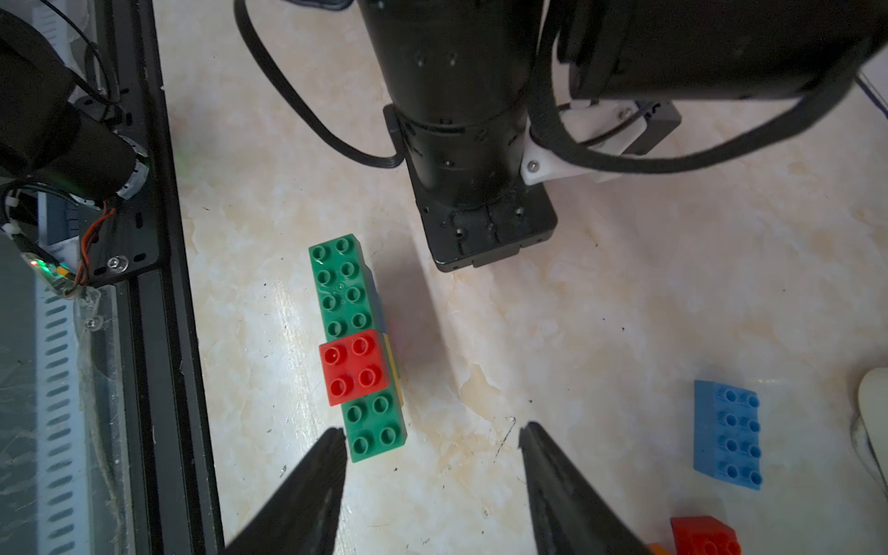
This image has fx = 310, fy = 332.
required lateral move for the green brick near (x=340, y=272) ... left
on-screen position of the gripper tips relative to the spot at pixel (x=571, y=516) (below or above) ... above
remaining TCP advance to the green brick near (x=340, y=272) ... 115 millimetres
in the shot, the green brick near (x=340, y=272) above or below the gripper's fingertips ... above
